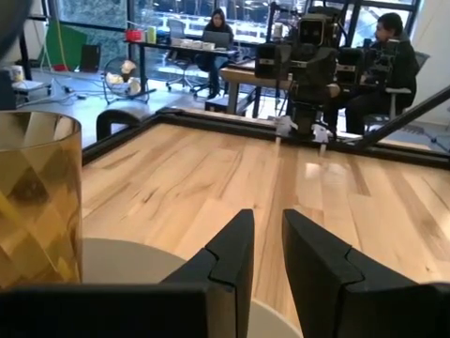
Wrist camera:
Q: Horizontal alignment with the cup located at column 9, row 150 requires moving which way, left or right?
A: Left.
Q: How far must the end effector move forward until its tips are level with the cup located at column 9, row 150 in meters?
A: About 0.064 metres.
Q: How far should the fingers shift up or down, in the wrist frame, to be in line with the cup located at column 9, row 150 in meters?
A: 0.009 metres up.
